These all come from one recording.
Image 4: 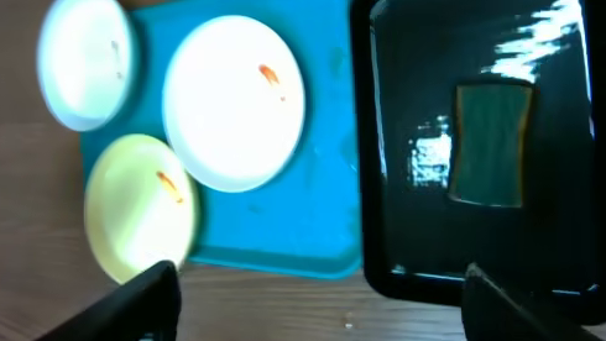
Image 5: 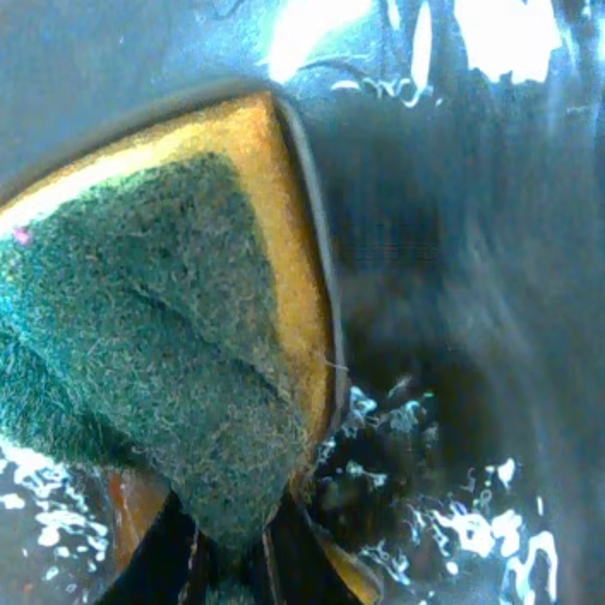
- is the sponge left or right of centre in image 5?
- Left
